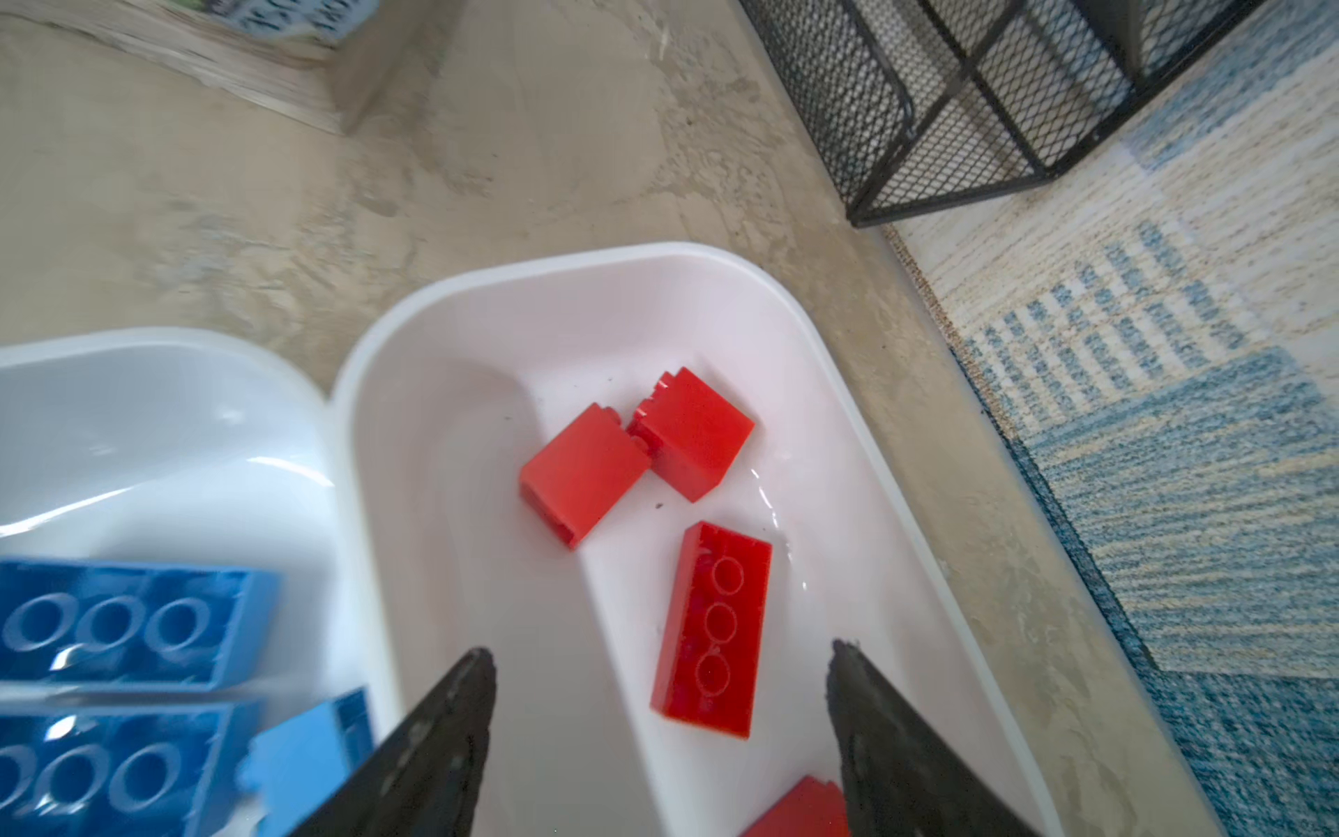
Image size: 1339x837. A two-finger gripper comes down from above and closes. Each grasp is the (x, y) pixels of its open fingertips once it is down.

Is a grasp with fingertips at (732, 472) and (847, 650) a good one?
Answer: No

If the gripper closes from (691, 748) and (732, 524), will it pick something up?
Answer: Yes

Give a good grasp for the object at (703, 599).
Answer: [[640, 605], [766, 640]]

